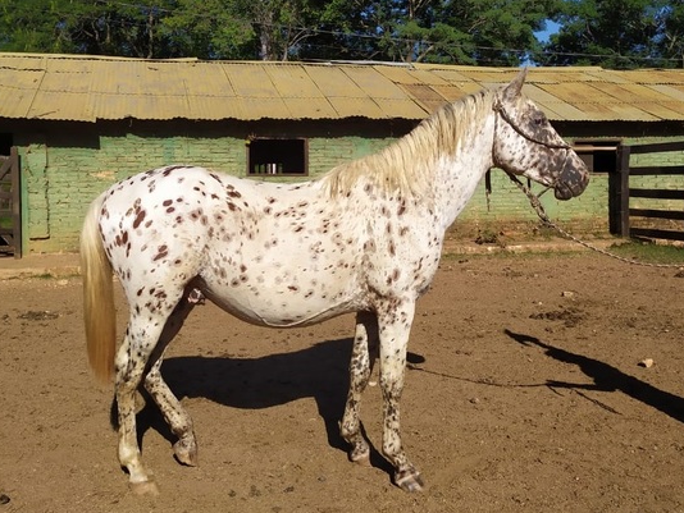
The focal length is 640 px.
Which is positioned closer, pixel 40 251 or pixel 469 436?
pixel 469 436

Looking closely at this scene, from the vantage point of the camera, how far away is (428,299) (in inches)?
323

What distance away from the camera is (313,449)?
3.90 m

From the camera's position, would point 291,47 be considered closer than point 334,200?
No

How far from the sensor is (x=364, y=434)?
412 cm

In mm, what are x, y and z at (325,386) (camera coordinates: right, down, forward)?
(-126, 1023, 5031)

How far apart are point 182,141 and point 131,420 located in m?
9.62

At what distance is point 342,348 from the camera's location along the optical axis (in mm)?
6106

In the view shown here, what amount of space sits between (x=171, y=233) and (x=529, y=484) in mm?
2293

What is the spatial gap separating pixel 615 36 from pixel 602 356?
3502cm

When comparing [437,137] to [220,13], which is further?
[220,13]

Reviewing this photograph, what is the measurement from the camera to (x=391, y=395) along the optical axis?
3571mm

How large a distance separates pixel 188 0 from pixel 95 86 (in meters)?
16.5

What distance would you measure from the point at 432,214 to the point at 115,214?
171 centimetres

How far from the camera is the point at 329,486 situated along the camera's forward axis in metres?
3.43

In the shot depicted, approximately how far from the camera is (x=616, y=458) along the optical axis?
12.1 feet

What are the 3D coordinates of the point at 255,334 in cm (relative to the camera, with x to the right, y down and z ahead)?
(-89, 81, 663)

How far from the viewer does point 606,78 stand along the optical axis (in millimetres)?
17676

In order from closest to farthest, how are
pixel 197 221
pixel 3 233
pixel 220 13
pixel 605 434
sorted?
pixel 197 221
pixel 605 434
pixel 3 233
pixel 220 13

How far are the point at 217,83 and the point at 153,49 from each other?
1961cm

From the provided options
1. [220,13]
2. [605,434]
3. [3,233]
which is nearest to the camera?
[605,434]

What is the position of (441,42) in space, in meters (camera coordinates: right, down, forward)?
(4.48, -9.67, 29.28)

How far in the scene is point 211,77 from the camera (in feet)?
48.8
